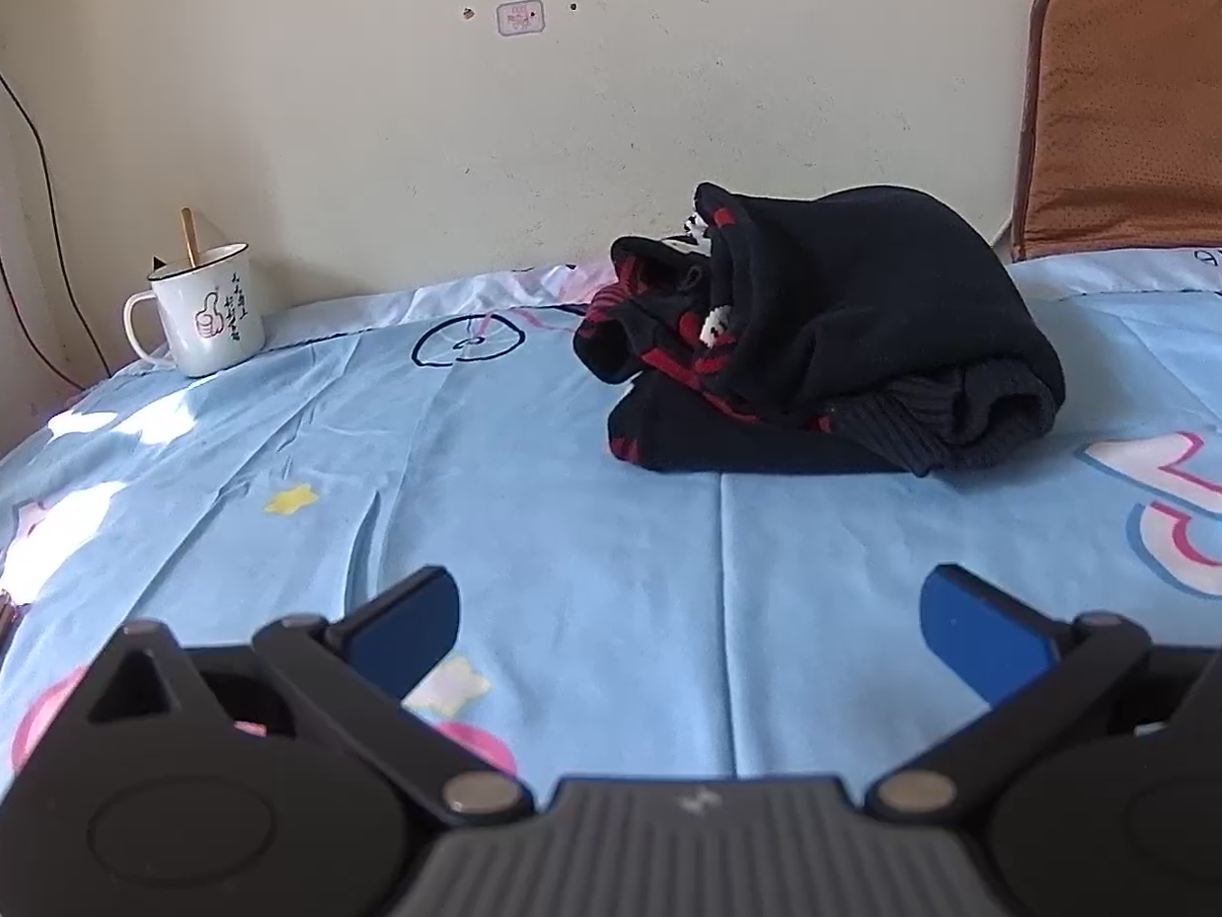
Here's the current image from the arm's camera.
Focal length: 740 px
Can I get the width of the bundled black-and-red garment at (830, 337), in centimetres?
19.9
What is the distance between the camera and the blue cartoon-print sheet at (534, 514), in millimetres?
287
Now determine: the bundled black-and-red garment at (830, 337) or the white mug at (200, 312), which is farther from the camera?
white mug
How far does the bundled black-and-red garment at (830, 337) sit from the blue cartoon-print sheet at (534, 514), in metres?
0.138
